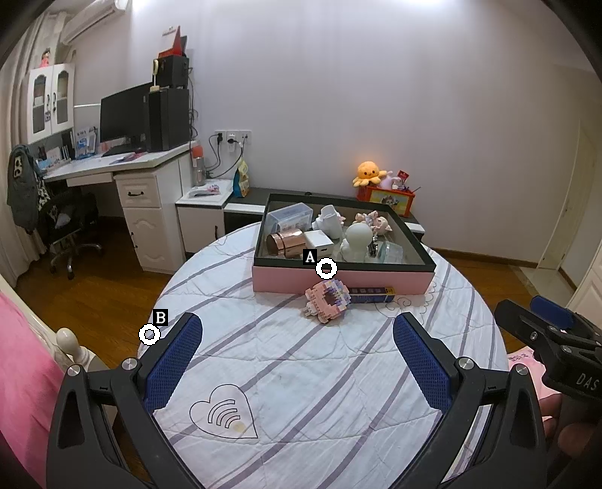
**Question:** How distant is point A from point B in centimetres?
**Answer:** 25.3 cm.

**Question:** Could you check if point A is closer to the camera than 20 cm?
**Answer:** No.

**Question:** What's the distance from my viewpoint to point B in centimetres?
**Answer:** 24.0 cm.

